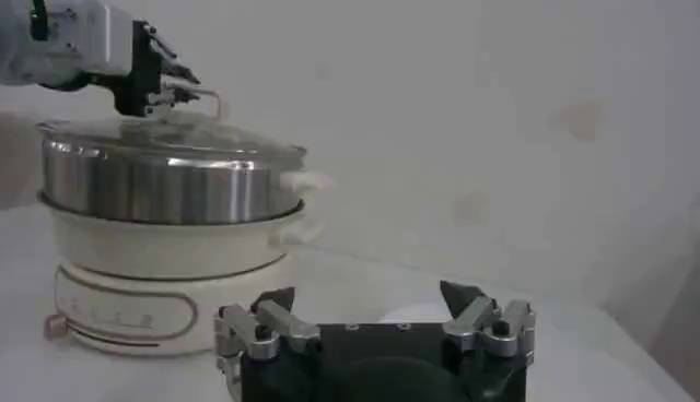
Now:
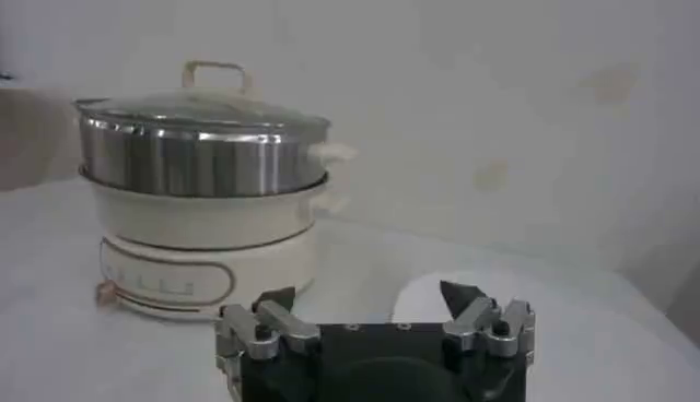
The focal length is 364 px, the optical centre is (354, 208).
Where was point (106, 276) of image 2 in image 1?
[59, 309]
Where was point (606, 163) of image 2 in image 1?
[583, 199]
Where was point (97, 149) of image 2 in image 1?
[59, 172]
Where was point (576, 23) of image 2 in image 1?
[549, 65]
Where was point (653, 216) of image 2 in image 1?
[630, 253]
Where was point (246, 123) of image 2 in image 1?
[219, 149]
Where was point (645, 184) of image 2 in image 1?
[621, 220]
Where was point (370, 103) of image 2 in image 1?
[351, 135]
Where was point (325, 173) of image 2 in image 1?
[300, 201]
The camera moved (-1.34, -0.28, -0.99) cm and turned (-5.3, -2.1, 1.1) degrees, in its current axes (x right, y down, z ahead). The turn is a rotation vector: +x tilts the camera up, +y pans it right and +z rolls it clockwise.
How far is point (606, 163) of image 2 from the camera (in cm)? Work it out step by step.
In image 1: (583, 199)
Lens distortion: small
Without the rotation = (583, 199) rotated by (5.3, 2.1, -1.1) degrees = (603, 160)
Parallax in x = 603 - 606 = -3 px, too small to triangulate
Estimated depth ~ 60.5 cm
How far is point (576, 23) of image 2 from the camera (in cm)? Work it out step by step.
In image 1: (549, 65)
Lens distortion: small
Without the rotation = (549, 65) rotated by (5.3, 2.1, -1.1) degrees = (572, 17)
Parallax in y = 17 - 23 = -6 px, too small to triangulate
Estimated depth ~ 56.3 cm
